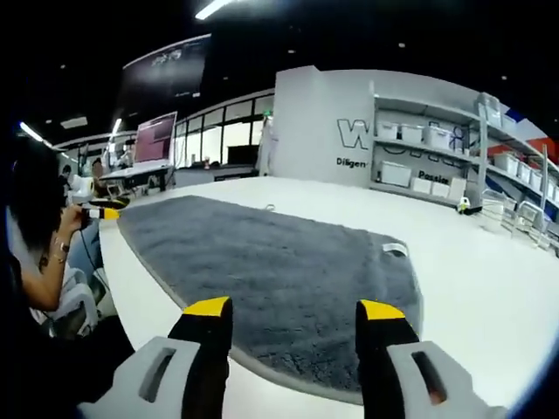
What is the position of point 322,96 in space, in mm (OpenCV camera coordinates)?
(520, -1980, 2500)

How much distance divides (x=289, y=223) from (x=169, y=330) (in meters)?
0.309

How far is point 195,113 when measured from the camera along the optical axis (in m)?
4.581

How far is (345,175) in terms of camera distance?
2727 mm

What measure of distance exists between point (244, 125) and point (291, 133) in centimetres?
178.6

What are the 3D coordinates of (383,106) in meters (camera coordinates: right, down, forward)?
(1.286, -1.553, 1.998)

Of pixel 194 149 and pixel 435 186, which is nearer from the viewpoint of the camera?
pixel 435 186

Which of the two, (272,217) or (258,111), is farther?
(258,111)

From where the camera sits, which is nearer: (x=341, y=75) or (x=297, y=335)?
(x=297, y=335)

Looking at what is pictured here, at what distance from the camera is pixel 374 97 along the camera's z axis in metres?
1.658

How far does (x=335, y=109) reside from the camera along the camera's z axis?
8.143 feet

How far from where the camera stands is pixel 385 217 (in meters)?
0.497

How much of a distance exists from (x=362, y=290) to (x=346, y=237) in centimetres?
15.2

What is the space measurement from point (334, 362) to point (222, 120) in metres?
5.289

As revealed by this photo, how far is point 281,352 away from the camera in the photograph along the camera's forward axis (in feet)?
0.370

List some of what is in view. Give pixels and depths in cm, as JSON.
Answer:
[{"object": "small white tag", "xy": [395, 249], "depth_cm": 27.7}]

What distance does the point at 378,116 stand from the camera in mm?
2193

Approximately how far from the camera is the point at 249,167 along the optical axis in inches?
114.96
